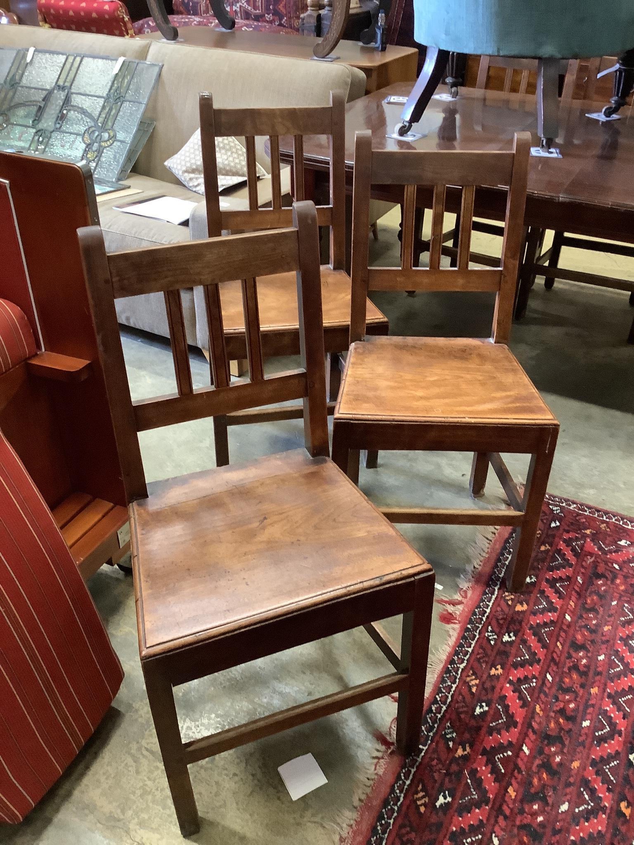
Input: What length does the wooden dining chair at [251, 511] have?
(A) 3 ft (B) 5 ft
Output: (A) 3 ft
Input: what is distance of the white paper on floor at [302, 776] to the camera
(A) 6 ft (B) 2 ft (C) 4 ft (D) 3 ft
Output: (A) 6 ft
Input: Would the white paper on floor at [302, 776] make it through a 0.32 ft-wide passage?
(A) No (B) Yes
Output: (B) Yes
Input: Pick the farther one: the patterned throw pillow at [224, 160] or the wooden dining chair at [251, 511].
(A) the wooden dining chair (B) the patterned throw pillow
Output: (B) the patterned throw pillow
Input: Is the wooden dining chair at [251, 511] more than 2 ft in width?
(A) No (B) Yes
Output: (A) No
